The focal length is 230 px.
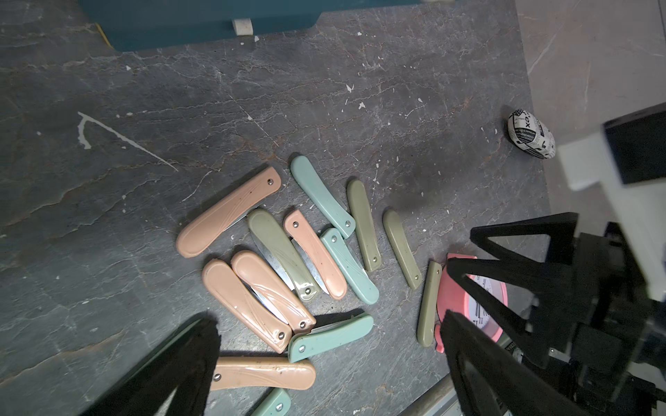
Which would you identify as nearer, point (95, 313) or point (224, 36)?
point (95, 313)

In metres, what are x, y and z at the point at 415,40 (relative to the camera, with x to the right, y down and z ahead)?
(0.126, -0.224, 0.350)

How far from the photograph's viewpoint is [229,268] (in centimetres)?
19.6

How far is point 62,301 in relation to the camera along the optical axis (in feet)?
0.506

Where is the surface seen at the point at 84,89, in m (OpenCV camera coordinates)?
(-0.179, -0.074, 0.168)

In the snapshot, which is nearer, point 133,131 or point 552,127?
point 133,131

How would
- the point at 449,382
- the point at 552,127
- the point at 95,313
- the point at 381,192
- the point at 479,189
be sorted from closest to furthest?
the point at 95,313, the point at 381,192, the point at 449,382, the point at 479,189, the point at 552,127

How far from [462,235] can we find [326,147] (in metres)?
0.257

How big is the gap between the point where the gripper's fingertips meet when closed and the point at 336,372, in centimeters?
19.2

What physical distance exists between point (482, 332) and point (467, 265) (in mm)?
119

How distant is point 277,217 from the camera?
22.9 centimetres

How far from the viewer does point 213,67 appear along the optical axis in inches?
8.32

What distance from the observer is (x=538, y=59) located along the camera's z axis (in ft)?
1.802

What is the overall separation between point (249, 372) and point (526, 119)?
22.12 inches

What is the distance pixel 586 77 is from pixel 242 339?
30.40 inches

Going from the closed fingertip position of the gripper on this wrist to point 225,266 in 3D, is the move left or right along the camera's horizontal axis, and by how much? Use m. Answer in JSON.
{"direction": "left", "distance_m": 0.089}

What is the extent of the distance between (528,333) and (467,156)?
0.291 metres

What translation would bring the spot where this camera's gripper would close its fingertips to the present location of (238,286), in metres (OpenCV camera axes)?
(-0.080, 0.019, 0.103)

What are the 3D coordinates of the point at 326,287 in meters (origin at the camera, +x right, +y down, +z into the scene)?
(-0.006, 0.086, 0.242)

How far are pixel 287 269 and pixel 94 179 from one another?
0.521ft

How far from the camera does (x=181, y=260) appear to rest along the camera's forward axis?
0.617 ft

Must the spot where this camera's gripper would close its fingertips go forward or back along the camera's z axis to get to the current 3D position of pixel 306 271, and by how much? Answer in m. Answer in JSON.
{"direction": "forward", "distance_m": 0.135}

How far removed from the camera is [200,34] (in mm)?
198

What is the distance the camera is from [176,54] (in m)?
0.198

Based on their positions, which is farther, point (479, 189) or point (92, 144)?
point (479, 189)

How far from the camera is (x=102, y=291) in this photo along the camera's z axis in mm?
164

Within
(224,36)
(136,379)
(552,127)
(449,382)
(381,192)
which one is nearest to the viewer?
(136,379)
